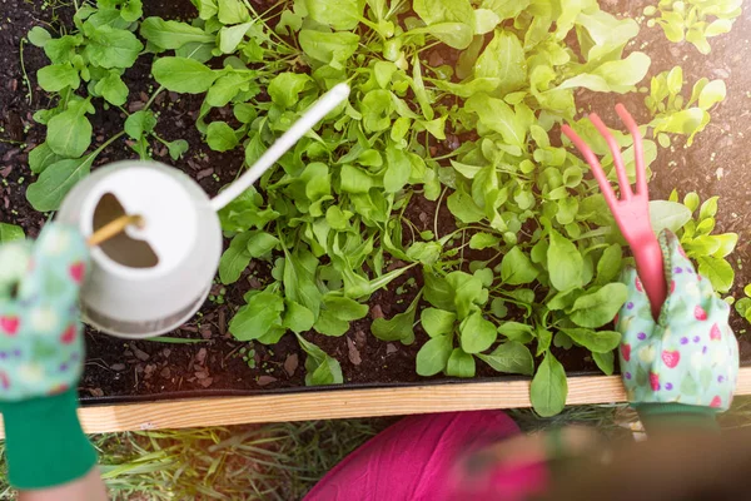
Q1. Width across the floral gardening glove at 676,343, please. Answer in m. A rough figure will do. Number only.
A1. 0.11

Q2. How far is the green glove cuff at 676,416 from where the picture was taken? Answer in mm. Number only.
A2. 1067

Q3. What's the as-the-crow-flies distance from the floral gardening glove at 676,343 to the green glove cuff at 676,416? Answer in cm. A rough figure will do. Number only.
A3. 7

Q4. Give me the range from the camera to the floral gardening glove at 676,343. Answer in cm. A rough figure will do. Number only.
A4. 106

